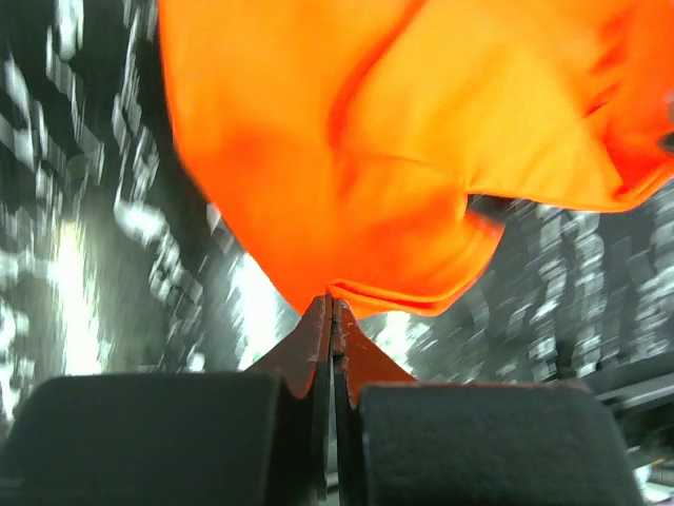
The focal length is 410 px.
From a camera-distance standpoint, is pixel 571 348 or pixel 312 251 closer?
pixel 312 251

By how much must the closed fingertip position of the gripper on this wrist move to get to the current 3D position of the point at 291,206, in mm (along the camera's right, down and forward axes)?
(-28, -51, 109)

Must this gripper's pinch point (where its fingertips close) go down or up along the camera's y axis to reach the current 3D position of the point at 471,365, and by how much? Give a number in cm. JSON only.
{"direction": "down", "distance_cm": 7.6}

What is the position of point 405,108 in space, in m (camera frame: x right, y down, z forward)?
(0.045, -0.099, 0.273)

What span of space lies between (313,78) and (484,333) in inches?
9.96

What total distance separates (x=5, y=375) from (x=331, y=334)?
0.745 ft

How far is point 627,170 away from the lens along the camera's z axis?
0.337 metres

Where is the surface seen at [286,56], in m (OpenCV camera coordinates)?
(-0.031, -0.121, 0.247)

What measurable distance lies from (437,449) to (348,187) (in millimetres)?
248

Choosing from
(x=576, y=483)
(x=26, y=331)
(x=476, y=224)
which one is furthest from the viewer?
(x=476, y=224)

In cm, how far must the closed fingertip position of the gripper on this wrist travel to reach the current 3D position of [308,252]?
11.6

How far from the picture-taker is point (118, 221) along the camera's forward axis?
0.242m

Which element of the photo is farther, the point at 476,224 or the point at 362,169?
the point at 476,224

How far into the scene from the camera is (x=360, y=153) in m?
0.272

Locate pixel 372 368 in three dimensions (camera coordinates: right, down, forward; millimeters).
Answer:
(7, 23, 84)

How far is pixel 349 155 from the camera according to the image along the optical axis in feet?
0.888

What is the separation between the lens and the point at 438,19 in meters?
0.271

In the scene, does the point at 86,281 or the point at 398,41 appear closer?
the point at 86,281

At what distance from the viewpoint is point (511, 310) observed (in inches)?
14.52

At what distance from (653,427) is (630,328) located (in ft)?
0.413

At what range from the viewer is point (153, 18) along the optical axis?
0.772ft

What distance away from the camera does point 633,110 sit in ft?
1.086

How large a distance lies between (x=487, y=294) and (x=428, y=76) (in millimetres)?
187

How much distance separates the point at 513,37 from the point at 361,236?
182 mm

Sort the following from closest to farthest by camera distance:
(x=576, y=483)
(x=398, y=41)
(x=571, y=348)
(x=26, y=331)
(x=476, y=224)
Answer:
(x=576, y=483)
(x=26, y=331)
(x=398, y=41)
(x=476, y=224)
(x=571, y=348)

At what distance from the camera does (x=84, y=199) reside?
0.234 metres

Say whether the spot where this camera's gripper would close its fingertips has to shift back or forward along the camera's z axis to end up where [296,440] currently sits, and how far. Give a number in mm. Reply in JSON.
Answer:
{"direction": "back", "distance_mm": 99}
